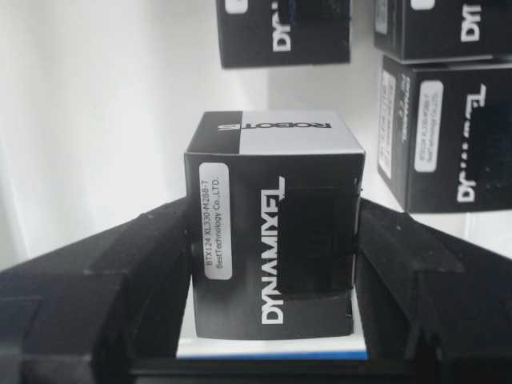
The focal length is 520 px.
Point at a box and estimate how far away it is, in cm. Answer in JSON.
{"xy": [274, 176], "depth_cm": 13.2}
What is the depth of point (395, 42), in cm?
19.3
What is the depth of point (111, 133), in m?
0.25
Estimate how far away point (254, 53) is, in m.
0.18
